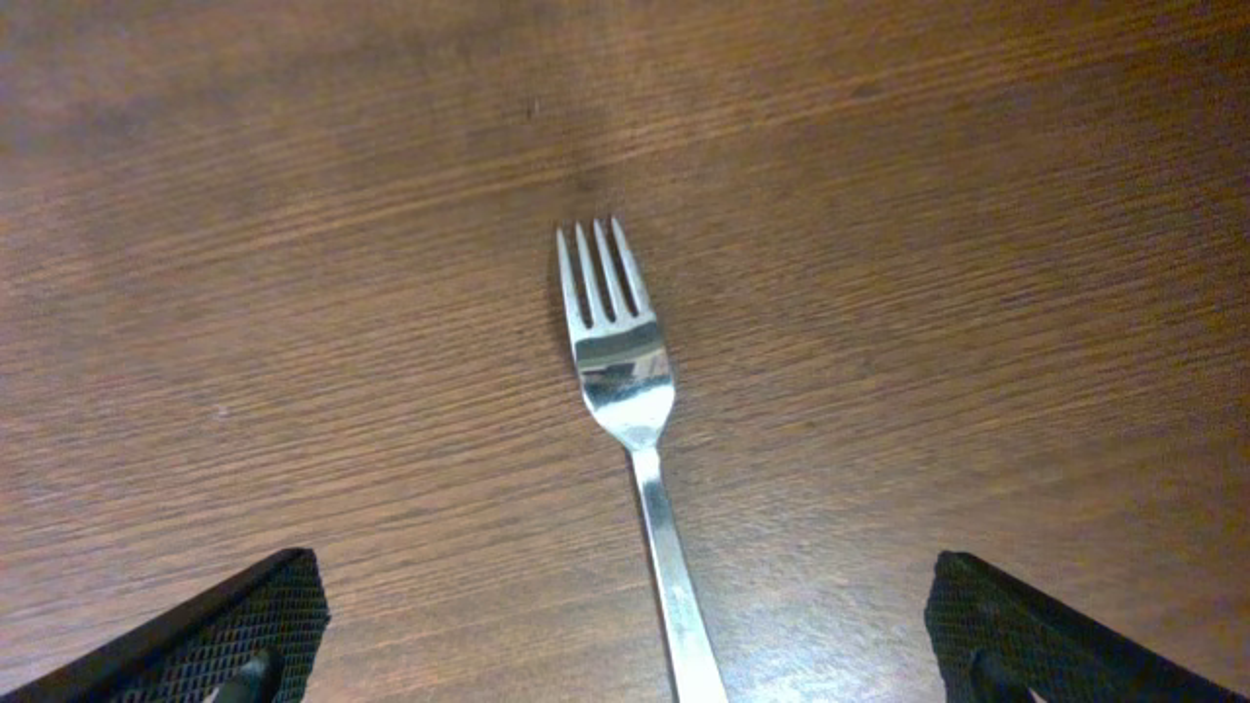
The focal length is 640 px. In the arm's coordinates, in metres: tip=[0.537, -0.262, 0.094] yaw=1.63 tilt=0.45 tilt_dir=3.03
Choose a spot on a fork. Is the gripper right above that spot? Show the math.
Fork: pixel (618, 340)
Where the gripper would land: (594, 469)
Error right in the image ≈ 0.006 m
Error up in the image ≈ 0.038 m
Image right, in the arm's axes = (cos(yaw), sin(yaw)) = (cos(1.63), sin(1.63)) = (-0.059, 0.998)
Image up, in the arm's axes = (-sin(yaw), cos(yaw)) = (-0.998, -0.059)
Move = error right · image right + error up · image up = 0.006 · (-0.059, 0.998) + 0.038 · (-0.998, -0.059) = (-0.038, 0.004) m
New position = tip + move = (0.537, -0.262) + (-0.038, 0.004) = (0.499, -0.258) m
Distance to move = √((-0.038)² + 0.004²) = 0.038 m
Lined up (within 0.02 m)? 0.038 ≥ 0.02, so no
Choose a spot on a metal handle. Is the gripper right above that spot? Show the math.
Metal handle: pixel (696, 674)
Where the gripper would land: (594, 469)
Error right in the image ≈ 0.032 m
Error up in the image ≈ -0.064 m
Image right, in the arm's axes = (cos(yaw), sin(yaw)) = (cos(1.63), sin(1.63)) = (-0.059, 0.998)
Image up, in the arm's axes = (-sin(yaw), cos(yaw)) = (-0.998, -0.059)
Move = error right · image right + error up · image up = 0.032 · (-0.059, 0.998) + (-0.064) · (-0.998, -0.059) = (0.062, 0.036) m
New position = tip + move = (0.537, -0.262) + (0.062, 0.036) = (0.599, -0.226) m
Distance to move = √(0.062² + 0.036²) = 0.072 m
Lined up (within 0.02 m)? 0.072 ≥ 0.02, so no
